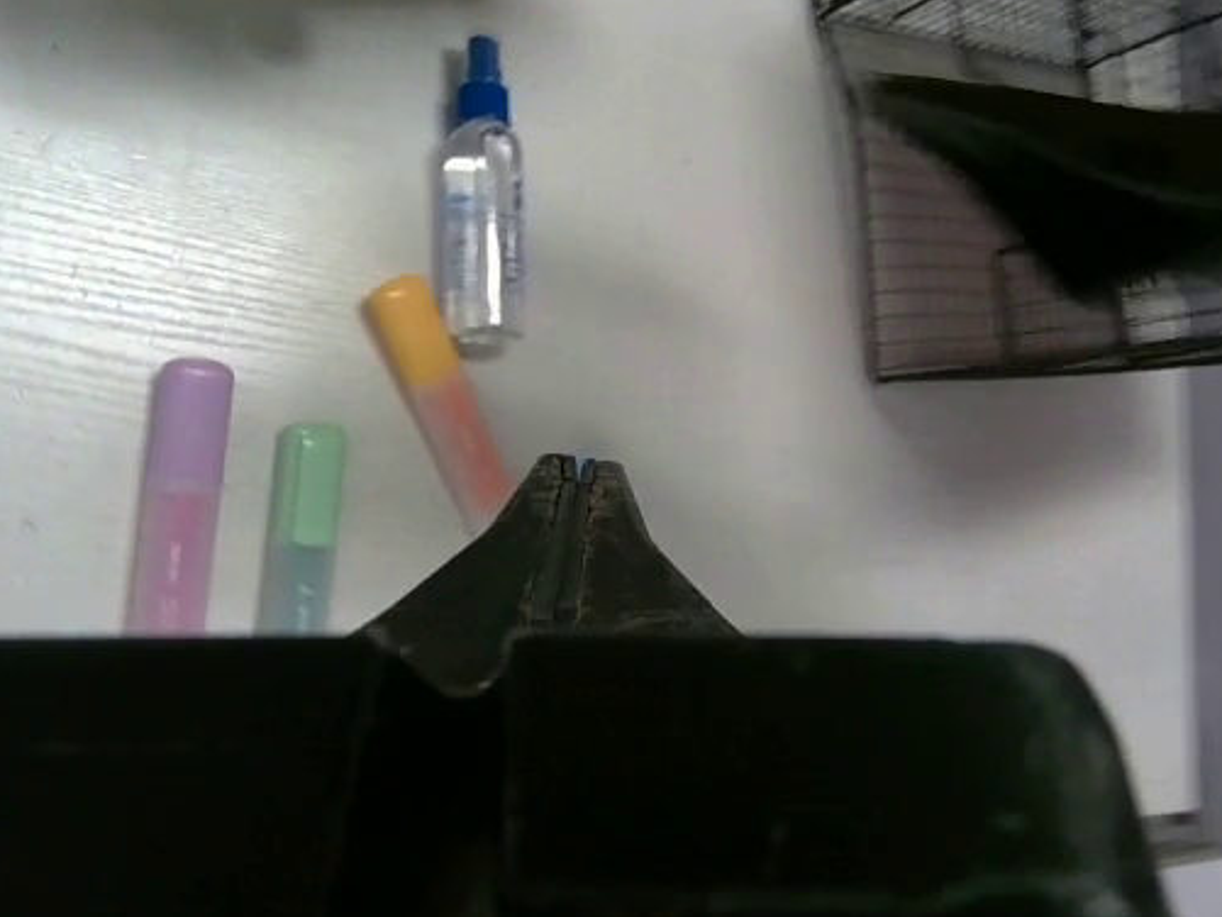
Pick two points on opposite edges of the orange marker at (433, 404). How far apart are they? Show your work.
Real span ~ 2.6 cm
Edges: (411, 415), (471, 388)
Apparent span = sqrt((471 - 411)**2 + (415 - 388)**2) = 66 px
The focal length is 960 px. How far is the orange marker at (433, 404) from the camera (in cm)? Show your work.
Distance = focal length * real span / apparent span = 960 * 2.6 / 66 = 37.8 cm
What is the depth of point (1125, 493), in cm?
69.4
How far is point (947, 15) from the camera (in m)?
0.621
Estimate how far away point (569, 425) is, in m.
0.428
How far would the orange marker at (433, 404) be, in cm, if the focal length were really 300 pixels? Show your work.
Distance = focal length * real span / apparent span = 300 * 2.6 / 66 = 11.8 cm
